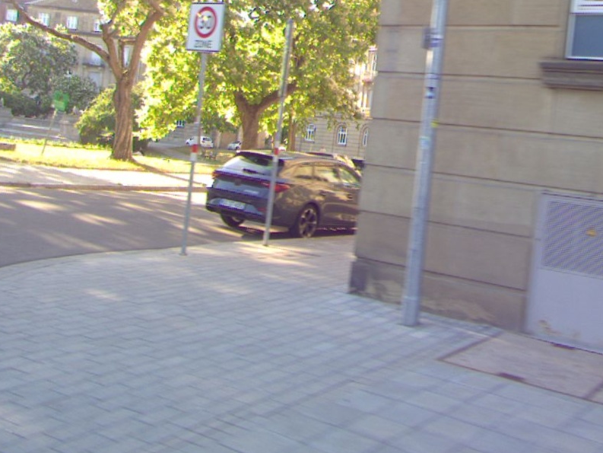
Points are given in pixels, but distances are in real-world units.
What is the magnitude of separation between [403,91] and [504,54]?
3.63ft

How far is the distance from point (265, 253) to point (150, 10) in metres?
18.3

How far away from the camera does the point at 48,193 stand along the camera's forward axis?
55.1 ft

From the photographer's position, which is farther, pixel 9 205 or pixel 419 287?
pixel 9 205

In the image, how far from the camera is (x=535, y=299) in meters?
6.42

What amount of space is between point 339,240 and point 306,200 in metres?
0.86

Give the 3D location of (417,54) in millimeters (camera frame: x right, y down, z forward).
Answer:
(1123, -1602, 7117)

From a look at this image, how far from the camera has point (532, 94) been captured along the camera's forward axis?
21.0 ft

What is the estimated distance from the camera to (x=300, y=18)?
109 ft

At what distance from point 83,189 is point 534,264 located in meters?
14.7

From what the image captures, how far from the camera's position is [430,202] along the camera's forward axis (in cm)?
648

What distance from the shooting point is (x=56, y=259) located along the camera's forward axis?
9060mm

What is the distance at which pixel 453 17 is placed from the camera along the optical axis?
6.83 m

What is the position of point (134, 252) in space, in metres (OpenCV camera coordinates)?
(-2.12, 0.30, 10.27)

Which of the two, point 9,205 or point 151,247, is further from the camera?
point 9,205

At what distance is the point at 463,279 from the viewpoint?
22.5ft

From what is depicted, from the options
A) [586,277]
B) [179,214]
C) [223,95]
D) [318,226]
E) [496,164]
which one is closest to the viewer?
[586,277]

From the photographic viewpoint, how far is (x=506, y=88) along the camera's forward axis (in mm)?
6533

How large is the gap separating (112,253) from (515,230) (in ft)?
18.1

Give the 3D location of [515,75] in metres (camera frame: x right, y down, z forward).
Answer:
(1.93, -1.30, 6.47)

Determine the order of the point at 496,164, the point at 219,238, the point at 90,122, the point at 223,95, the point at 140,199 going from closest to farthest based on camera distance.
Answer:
the point at 496,164 < the point at 219,238 < the point at 140,199 < the point at 223,95 < the point at 90,122

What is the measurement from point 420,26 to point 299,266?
334cm

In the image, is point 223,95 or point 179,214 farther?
point 223,95
